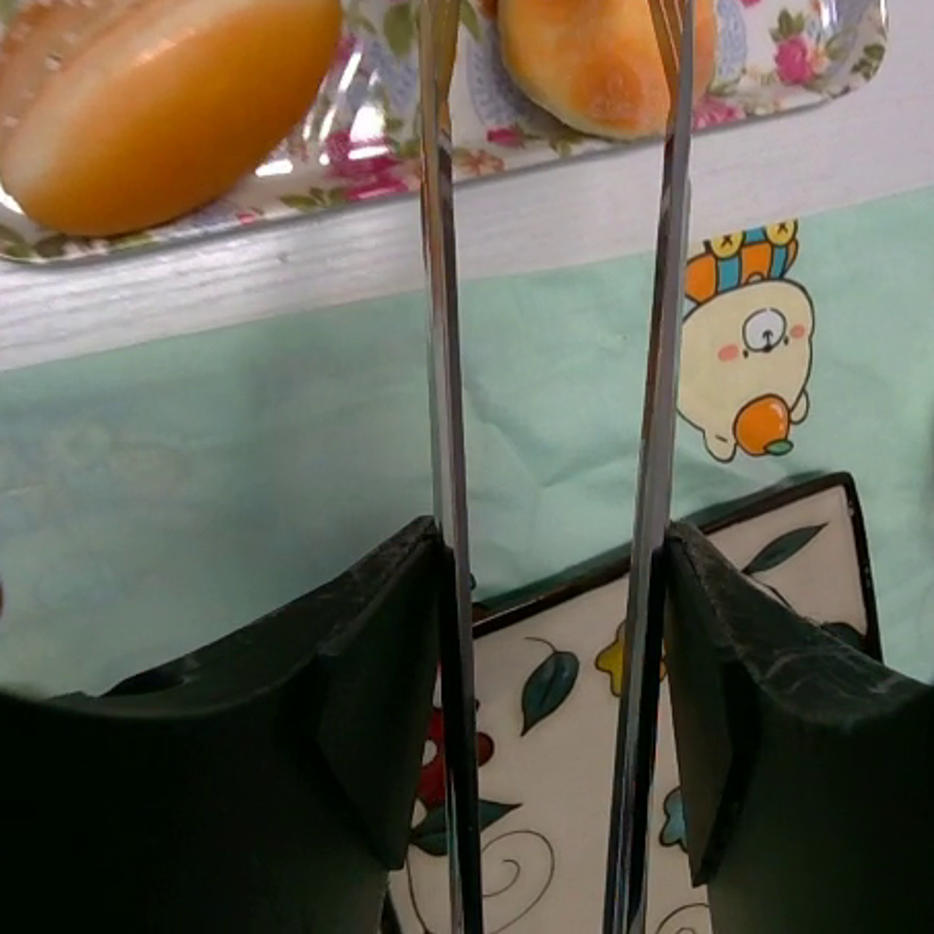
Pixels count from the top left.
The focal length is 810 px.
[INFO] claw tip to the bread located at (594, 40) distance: 14.3cm
